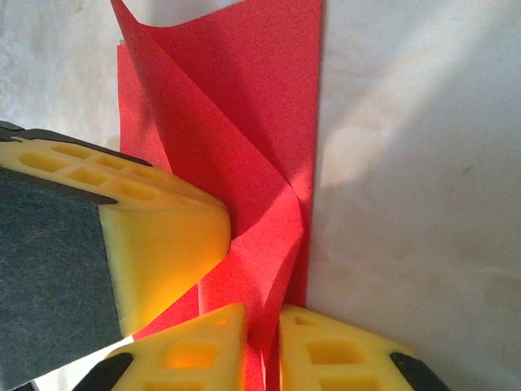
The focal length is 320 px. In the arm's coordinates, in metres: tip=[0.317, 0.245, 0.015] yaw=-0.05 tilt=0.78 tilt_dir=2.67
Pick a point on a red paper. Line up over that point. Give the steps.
Red paper: at (217, 87)
Spot straight below the gripper: (262, 320)
Offset right in the image ≈ -0.019 m
Offset up in the image ≈ 0.067 m
Image right, in the arm's axes = (cos(yaw), sin(yaw)) = (cos(-0.05), sin(-0.05)) = (0.999, -0.050)
Image up, in the arm's axes = (-sin(yaw), cos(yaw)) = (0.050, 0.999)
Move = offset right · image right + offset up · image up = -0.019 · (0.999, -0.050) + 0.067 · (0.050, 0.999) = (-0.016, 0.068) m
New position = tip + move = (0.317, 0.245) + (-0.016, 0.068) = (0.301, 0.313) m
Length of the move = √((-0.016)² + 0.068²) = 0.070 m
Already lined up (within 0.02 m)? 0.070 ≥ 0.02, so no
